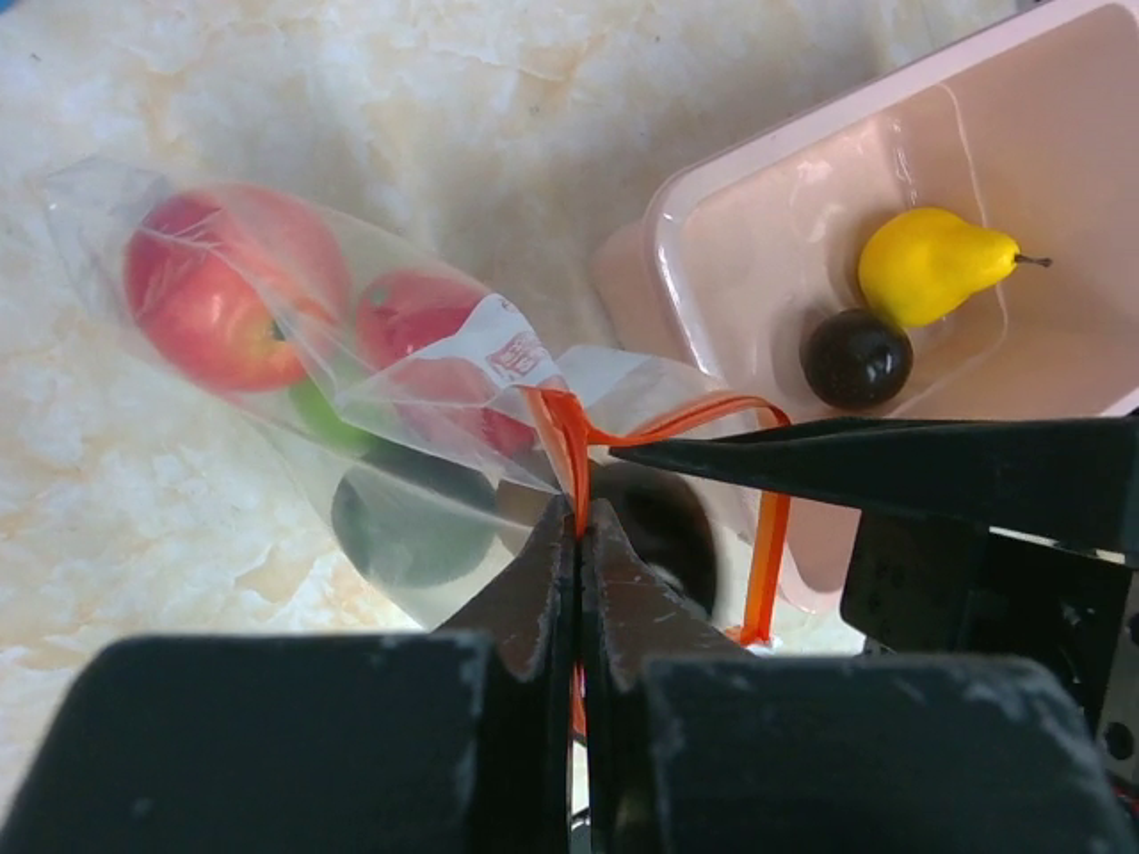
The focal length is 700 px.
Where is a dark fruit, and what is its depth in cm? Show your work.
Pixel: (856, 356)
Opposite edges: (806, 381), (906, 338)
Apparent span = √((906 − 806)² + (381 − 338)²) = 109 px
Real span ≈ 6.4 cm
Depth = focal length × real span / apparent span = 700 × 6.4 / 109 = 41.1 cm
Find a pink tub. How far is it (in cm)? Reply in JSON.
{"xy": [783, 143], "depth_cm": 27.8}
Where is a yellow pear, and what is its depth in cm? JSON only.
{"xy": [935, 264], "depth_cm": 42.1}
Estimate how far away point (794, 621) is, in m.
0.508
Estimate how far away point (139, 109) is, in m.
0.324
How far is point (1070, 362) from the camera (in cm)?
42.2
